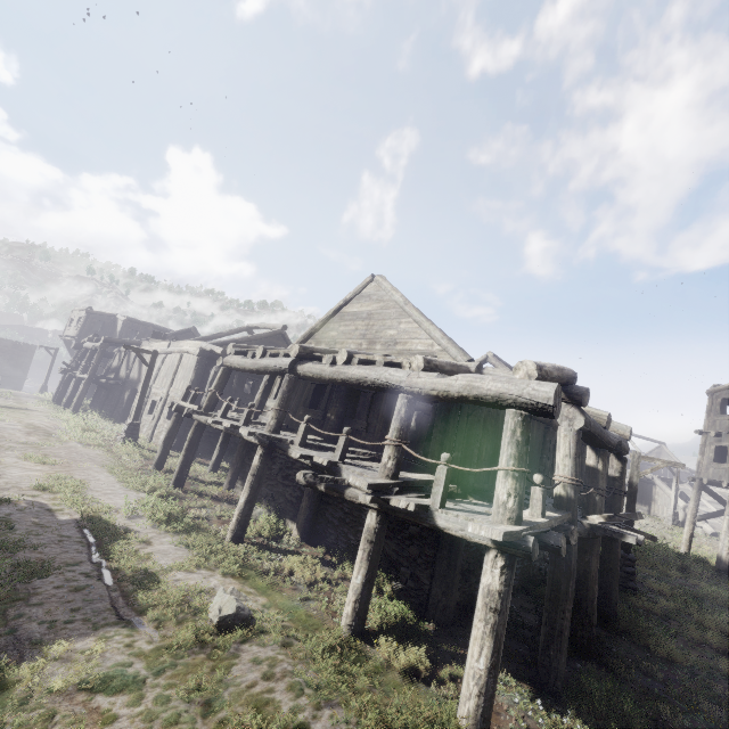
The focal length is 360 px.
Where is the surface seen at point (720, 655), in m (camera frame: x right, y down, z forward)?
(9.03, 7.39, 9.25)

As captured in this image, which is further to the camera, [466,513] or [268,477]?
[268,477]

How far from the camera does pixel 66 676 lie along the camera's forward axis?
13.8 feet

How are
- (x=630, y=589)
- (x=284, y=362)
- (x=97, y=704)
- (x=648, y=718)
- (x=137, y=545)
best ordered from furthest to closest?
(x=630, y=589) > (x=284, y=362) > (x=137, y=545) > (x=648, y=718) > (x=97, y=704)

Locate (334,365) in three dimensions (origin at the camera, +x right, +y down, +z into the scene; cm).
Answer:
(-79, 1, 959)

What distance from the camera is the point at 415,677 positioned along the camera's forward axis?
19.6ft

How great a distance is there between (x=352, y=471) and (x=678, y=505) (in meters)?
35.5

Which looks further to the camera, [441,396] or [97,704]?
[441,396]

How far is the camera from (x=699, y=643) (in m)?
9.65

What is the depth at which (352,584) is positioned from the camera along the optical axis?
6.79m

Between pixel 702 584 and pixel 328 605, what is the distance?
16887 millimetres

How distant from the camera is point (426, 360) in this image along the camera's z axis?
7941 millimetres

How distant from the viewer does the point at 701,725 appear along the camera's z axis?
634 centimetres

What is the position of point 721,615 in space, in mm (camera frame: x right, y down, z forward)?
(11159, 7849, 11391)

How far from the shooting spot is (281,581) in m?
8.16

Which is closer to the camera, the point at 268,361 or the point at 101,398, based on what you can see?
the point at 268,361

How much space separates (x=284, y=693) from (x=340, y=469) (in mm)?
3769

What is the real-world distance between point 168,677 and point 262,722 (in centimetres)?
144

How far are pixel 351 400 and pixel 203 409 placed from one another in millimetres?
5666

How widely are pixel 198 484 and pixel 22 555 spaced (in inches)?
286

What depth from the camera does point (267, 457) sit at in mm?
9938

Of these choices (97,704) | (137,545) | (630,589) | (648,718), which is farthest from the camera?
(630,589)

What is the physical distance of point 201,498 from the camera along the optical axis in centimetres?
1267
